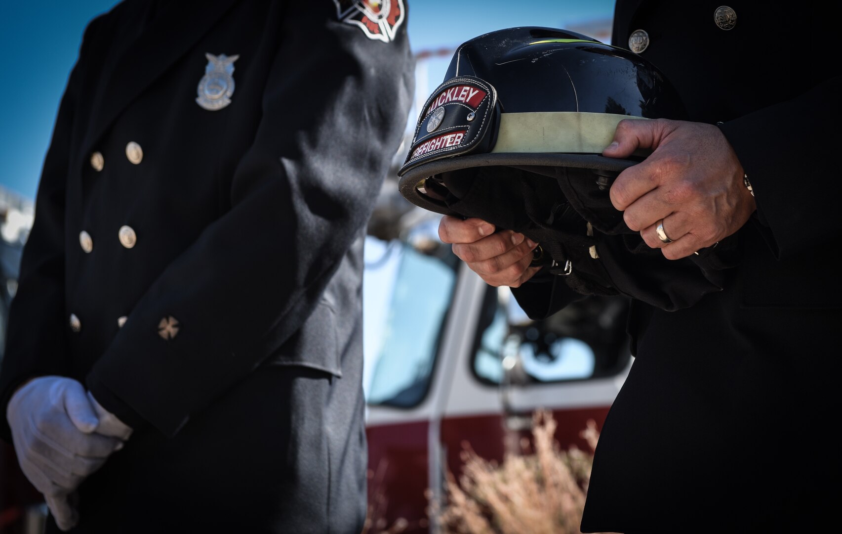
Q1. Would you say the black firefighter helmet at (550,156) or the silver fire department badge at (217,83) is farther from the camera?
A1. Between the black firefighter helmet at (550,156) and the silver fire department badge at (217,83), the greater distance from the camera belongs to the silver fire department badge.

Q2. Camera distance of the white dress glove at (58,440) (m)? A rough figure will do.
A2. From the lens, the white dress glove at (58,440) is about 1.41 metres away.

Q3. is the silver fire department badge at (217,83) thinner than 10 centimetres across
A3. yes

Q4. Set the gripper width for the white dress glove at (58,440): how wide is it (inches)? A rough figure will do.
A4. Side to side, the width of the white dress glove at (58,440) is about 5 inches.

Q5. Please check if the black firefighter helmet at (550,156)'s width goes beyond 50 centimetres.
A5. no

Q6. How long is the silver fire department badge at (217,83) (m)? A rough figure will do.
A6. The longest side of the silver fire department badge at (217,83) is approximately 0.07 metres.

